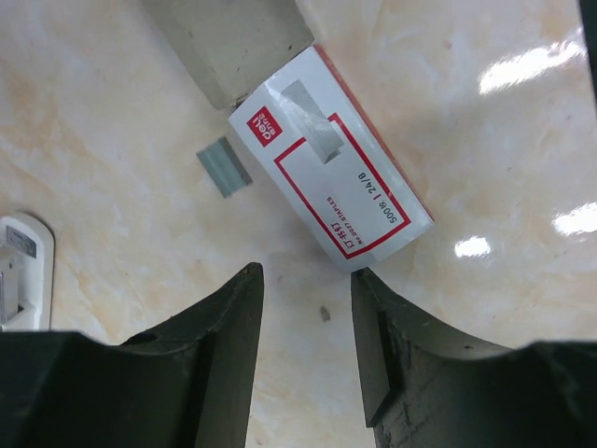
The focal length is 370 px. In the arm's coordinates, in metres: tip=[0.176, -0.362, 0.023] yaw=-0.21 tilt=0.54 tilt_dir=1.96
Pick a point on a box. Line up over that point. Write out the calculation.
Box: at (299, 123)
Spot straight below the gripper: (313, 260)
Gap right in the image ~ 0.003 m
Gap up in the image ~ 0.060 m
Image right, in the arm's axes = (cos(yaw), sin(yaw)) = (cos(-0.21), sin(-0.21)) = (0.978, -0.208)
Image up, in the arm's axes = (-sin(yaw), cos(yaw)) = (0.208, 0.978)
Move = gap right * image right + gap up * image up = 0.003 * (0.978, -0.208) + 0.060 * (0.208, 0.978) = (0.015, 0.058) m
New position = tip + move = (0.176, -0.362) + (0.015, 0.058) = (0.191, -0.304) m
Distance to move = sqrt(0.015**2 + 0.058**2) = 0.060 m
Lined up before the move (within 0.02 m)? 0.060 >= 0.02, so no
